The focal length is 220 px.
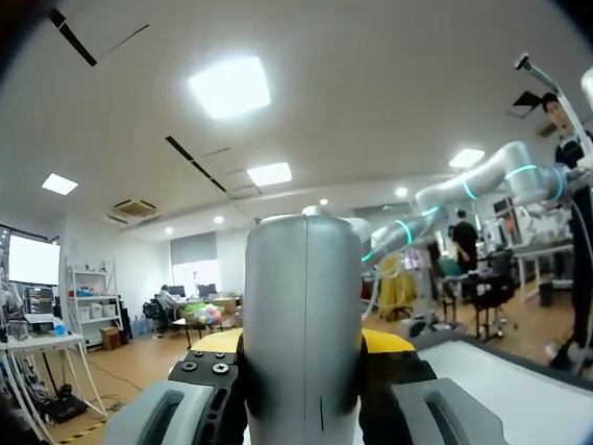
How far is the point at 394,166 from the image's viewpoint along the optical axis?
354.2 cm

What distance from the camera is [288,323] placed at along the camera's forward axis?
0.07 m

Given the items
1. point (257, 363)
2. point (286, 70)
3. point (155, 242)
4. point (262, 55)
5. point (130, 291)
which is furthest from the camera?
point (155, 242)

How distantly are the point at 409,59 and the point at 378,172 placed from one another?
2479mm

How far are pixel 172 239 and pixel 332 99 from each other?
505.5cm

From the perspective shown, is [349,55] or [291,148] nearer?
[349,55]

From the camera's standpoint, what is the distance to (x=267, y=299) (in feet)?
0.24

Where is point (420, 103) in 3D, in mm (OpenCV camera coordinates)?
(1404, -1410, 1993)

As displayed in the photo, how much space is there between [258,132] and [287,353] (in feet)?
8.37

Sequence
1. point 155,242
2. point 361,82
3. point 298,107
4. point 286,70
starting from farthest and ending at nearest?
point 155,242 → point 298,107 → point 361,82 → point 286,70

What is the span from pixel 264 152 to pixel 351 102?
1.29m

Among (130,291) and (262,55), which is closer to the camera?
(262,55)

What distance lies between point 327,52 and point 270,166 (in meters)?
1.91

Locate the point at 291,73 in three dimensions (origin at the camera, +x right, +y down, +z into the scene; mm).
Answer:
(-59, -1285, 1585)

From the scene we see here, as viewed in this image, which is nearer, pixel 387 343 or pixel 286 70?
pixel 387 343

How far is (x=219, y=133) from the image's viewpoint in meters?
2.20

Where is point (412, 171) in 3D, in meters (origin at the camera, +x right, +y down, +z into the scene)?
(2.243, -1.035, 3.825)

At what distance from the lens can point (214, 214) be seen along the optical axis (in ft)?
14.16

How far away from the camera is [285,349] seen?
2.69 inches

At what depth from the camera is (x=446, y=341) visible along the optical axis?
509 millimetres

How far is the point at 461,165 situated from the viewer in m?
3.60

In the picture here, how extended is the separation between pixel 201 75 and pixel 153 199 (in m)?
2.73

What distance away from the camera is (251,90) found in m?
1.60
